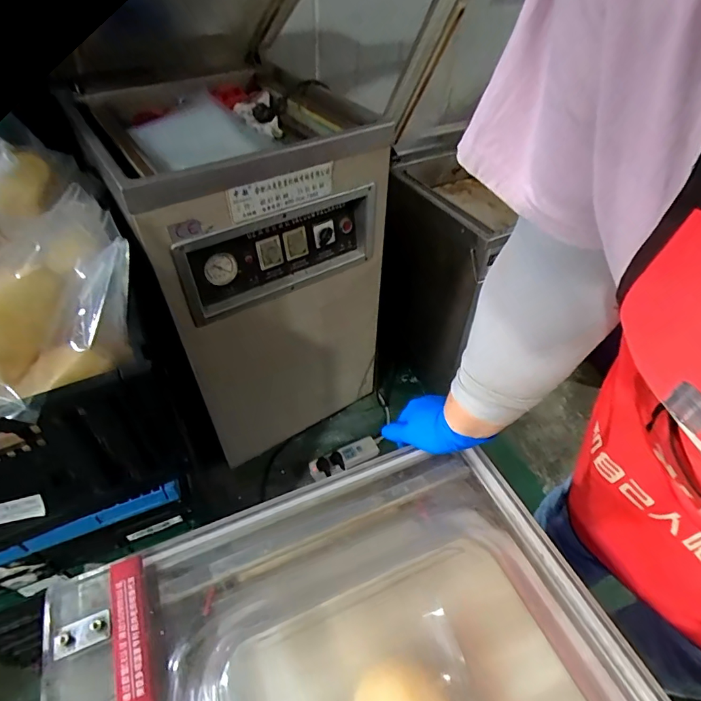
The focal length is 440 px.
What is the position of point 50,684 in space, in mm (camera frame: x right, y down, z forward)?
(-258, 288, 378)

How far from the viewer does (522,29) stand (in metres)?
0.252

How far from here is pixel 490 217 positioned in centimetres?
116.8

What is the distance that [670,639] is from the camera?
0.651m

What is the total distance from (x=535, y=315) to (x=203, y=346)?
0.679 metres

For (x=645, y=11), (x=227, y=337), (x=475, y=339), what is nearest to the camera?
(x=645, y=11)

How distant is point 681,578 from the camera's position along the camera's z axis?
1.748ft

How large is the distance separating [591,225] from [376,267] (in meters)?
0.800

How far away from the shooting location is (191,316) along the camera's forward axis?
79.7 centimetres

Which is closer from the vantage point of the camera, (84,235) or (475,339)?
(475,339)

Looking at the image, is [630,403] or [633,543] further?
[633,543]

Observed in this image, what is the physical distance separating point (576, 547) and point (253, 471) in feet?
2.740

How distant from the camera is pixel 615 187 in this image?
215mm

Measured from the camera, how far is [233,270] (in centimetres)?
82.9

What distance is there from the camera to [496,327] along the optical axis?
1.212ft

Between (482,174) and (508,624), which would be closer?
(482,174)

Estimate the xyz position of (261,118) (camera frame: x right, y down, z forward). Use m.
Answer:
(-0.193, -0.503, 0.949)

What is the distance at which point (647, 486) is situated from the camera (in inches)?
20.97

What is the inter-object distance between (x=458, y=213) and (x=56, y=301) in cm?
83.9

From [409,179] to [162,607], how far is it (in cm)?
110.5

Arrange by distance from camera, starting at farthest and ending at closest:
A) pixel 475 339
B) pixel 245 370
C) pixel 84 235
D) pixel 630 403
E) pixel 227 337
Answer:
pixel 245 370 > pixel 227 337 > pixel 84 235 > pixel 630 403 > pixel 475 339

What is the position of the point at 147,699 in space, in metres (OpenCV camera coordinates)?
(-0.169, 0.290, 0.365)

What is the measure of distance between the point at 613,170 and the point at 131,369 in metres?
0.470
